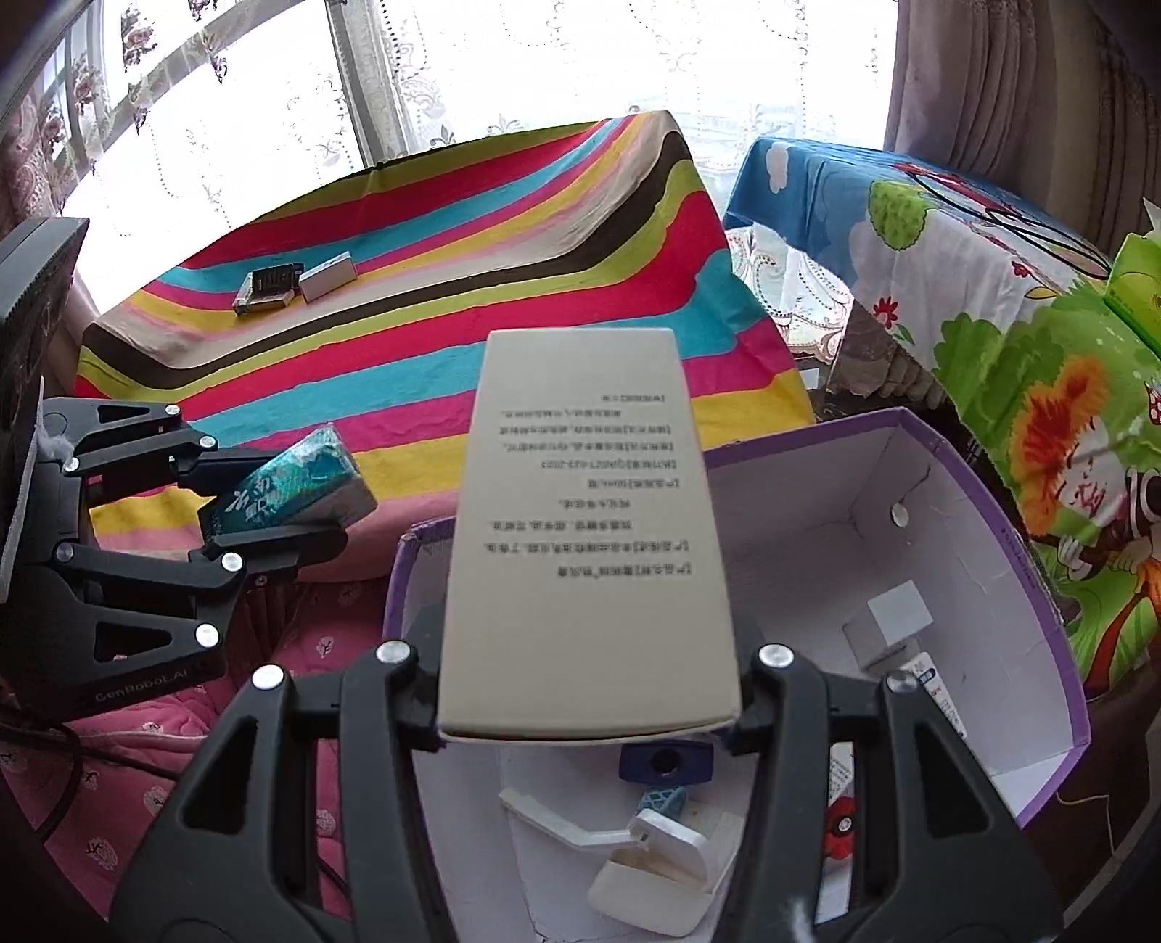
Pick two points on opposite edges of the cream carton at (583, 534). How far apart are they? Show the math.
Real span ≈ 5.3 cm
Endpoints: (453, 534), (717, 534)
Span in pixels = 717 - 453 = 264 px
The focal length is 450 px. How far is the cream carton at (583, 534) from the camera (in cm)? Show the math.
Depth = focal length × real span / span in pixels = 450 × 5.3 / 264 = 9.0 cm
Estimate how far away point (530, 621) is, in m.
0.076
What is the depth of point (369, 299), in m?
0.466
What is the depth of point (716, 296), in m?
0.303
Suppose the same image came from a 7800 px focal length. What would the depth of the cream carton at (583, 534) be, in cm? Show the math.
Depth = focal length × real span / span in pixels = 7800 × 5.3 / 264 = 156.6 cm
